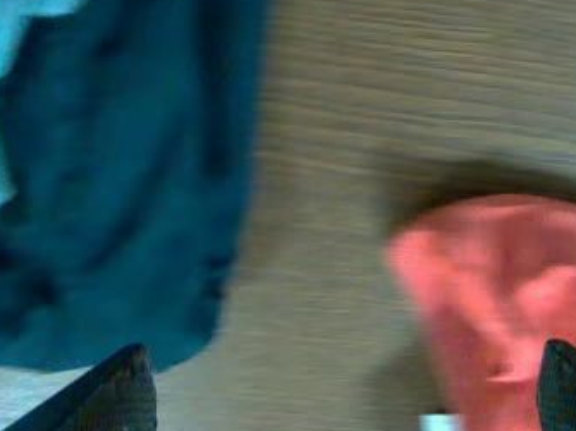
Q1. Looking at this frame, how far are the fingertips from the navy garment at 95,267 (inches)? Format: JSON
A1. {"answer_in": 4.8}

